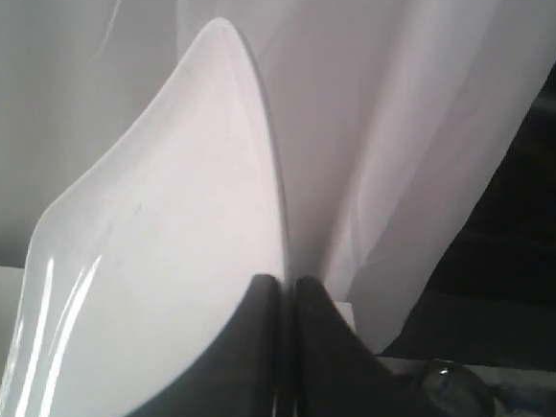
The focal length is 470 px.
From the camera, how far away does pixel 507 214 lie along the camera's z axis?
1655 mm

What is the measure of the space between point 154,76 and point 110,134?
0.325ft

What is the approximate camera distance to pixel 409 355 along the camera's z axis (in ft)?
4.768

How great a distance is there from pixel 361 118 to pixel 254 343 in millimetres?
520

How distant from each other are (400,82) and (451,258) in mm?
1424

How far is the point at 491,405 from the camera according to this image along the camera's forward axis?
130.2 cm

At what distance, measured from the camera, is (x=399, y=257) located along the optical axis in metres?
0.715

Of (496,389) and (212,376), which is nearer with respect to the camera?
(212,376)

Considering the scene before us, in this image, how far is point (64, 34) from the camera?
0.487 metres

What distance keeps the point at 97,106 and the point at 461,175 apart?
0.457m

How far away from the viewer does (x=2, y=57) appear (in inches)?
19.56

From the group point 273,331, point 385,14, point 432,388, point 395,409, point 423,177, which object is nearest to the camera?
point 395,409

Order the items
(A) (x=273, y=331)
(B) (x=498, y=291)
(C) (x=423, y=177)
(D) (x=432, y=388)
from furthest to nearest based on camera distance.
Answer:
(B) (x=498, y=291)
(D) (x=432, y=388)
(C) (x=423, y=177)
(A) (x=273, y=331)

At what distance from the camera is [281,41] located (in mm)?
502

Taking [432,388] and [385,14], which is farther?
[432,388]

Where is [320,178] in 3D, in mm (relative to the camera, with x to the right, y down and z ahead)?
(59, -41, 646)

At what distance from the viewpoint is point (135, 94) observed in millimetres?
537

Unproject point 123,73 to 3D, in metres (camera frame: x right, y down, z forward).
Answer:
(-0.171, -0.150, 0.519)

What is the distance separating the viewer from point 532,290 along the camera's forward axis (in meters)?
1.750

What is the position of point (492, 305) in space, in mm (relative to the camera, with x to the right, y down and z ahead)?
(741, 333, 1663)

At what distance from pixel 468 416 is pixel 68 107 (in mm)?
1248

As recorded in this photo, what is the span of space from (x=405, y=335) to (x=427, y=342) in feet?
0.219

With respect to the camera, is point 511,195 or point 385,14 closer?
point 385,14
